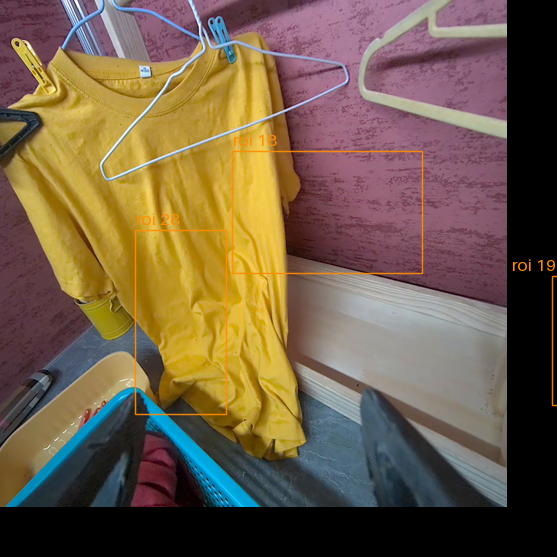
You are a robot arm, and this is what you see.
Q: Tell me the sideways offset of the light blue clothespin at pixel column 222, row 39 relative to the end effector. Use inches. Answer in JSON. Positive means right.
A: {"right_in": -1.6}
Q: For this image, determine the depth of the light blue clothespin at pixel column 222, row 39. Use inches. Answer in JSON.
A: {"estimate_in": 15.5}
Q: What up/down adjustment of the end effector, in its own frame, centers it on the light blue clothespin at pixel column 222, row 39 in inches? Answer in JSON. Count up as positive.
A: {"up_in": 6.0}
